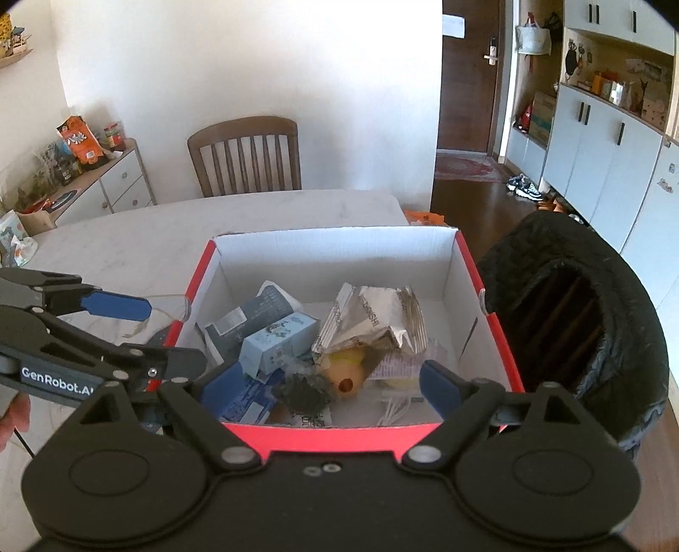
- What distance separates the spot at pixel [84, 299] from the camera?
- It's about 158 millimetres away.
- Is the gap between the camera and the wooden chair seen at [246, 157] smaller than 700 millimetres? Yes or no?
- no
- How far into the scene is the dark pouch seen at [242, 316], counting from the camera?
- I'd estimate 309 millimetres.
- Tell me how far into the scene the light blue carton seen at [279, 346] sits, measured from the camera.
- It's 290 millimetres away.
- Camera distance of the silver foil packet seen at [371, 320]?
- 281 millimetres or so.
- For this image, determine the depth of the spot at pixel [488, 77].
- Maybe 2178 millimetres.
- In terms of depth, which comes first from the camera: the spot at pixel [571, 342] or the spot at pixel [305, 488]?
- The spot at pixel [305, 488] is nearer.
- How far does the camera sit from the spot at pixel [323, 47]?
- Estimated at 903 millimetres.
